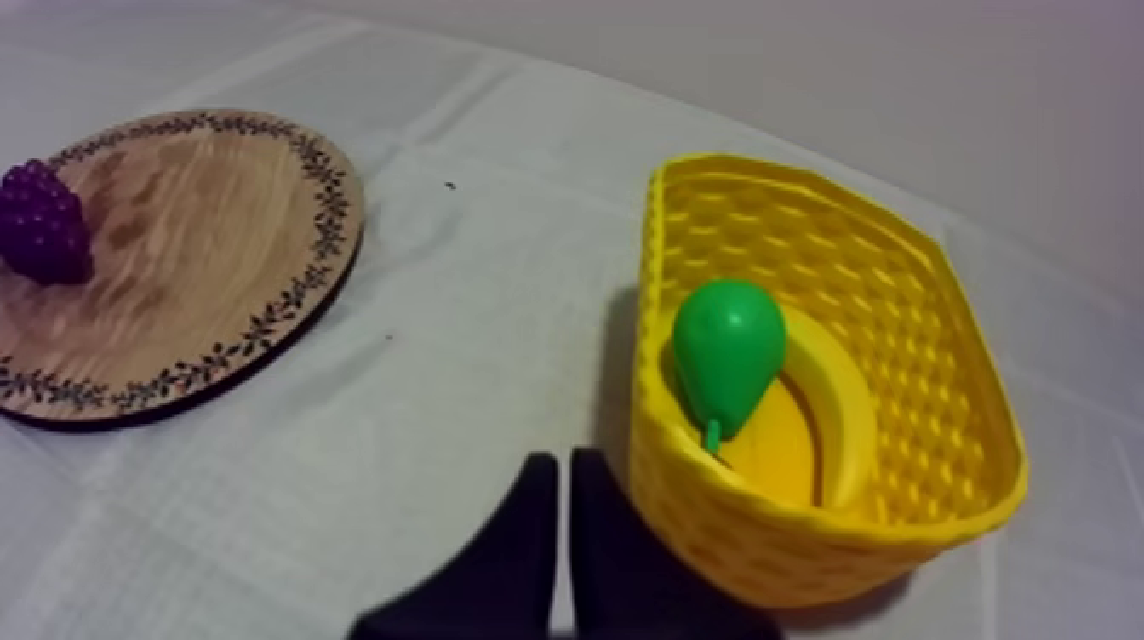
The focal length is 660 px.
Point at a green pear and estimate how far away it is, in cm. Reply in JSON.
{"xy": [727, 348], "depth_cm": 31.4}
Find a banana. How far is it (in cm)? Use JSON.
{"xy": [836, 411], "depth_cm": 34.2}
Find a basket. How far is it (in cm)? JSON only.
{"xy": [921, 307], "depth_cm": 34.3}
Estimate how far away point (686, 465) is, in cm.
21.0
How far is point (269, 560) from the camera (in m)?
0.243
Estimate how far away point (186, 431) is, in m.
0.273
